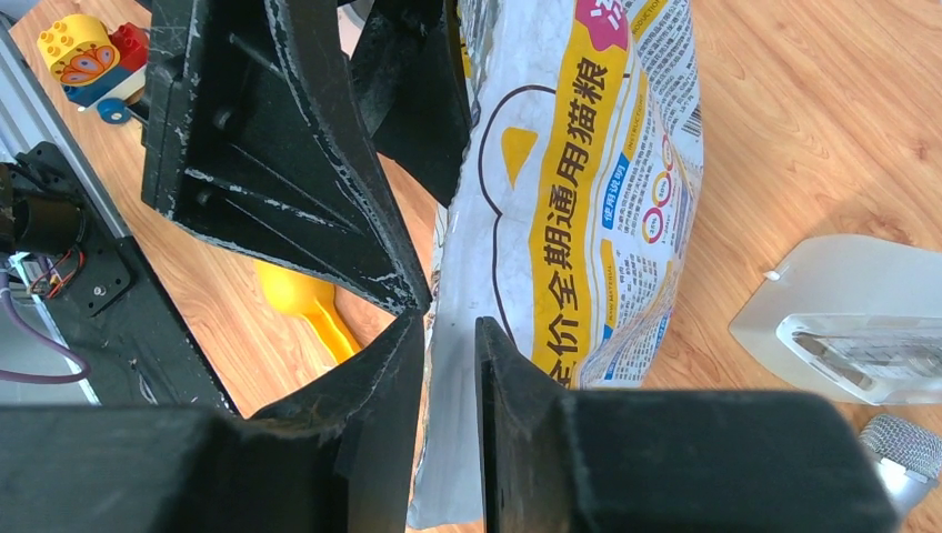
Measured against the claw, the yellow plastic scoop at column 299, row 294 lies left.
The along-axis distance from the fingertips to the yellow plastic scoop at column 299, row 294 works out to 16.9 centimeters.
